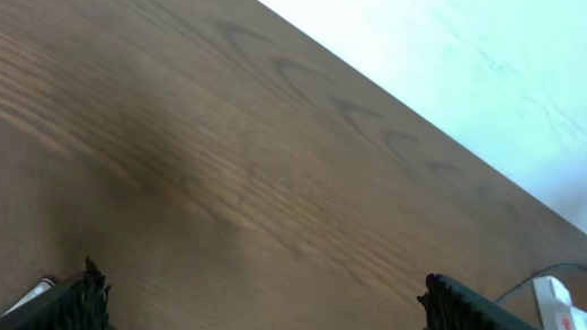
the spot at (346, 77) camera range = 58.5 centimeters
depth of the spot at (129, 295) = 27.5 centimeters
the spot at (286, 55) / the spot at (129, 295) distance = 37.2 centimeters
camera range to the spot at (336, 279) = 39.9 centimeters
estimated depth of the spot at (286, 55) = 51.9 centimeters
